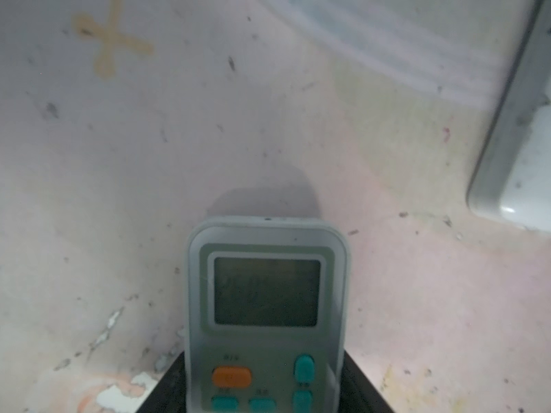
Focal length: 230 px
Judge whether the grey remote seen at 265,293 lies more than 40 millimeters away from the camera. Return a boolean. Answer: True
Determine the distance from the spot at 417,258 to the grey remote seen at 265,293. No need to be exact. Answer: Roughly 74 millimeters
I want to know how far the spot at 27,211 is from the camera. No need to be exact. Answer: Roughly 75 millimeters
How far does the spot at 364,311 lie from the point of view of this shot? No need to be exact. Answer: Roughly 104 millimeters
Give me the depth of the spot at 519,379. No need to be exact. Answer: Roughly 124 millimeters
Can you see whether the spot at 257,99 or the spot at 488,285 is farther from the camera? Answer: The spot at 488,285
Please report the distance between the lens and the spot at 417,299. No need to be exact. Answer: Roughly 108 millimeters
